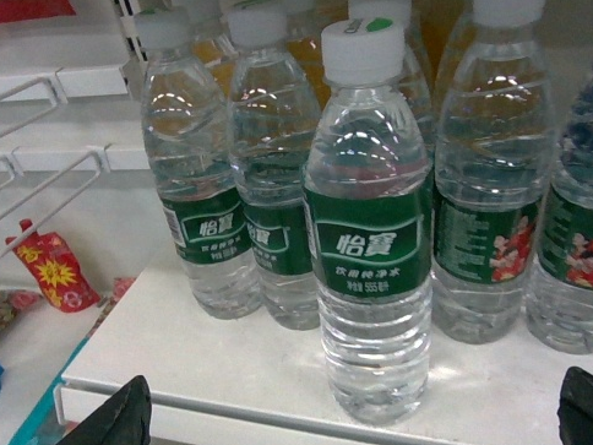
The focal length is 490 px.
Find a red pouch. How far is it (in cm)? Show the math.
Pixel: (47, 255)
Edges: (31, 234), (82, 309)
Apparent size = √((82 - 31)² + (309 - 234)²) = 91 px
Real size ≈ 14.9 cm
Depth = focal length · real size / apparent size = 490 · 14.9 / 91 = 80.2 cm
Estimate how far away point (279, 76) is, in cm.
27.6
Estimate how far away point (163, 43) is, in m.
0.29
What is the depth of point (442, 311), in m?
0.35
